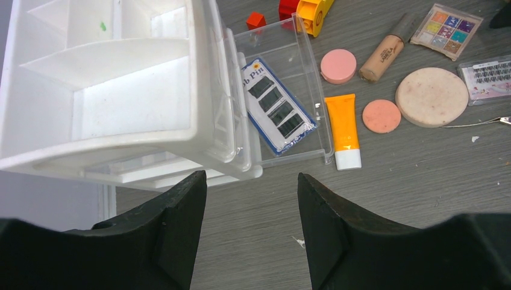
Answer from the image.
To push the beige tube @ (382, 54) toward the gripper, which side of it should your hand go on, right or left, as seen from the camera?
Right
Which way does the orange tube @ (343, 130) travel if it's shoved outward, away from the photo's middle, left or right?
Right
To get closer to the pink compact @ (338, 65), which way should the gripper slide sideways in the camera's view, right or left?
Right
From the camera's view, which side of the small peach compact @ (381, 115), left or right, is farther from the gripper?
Right
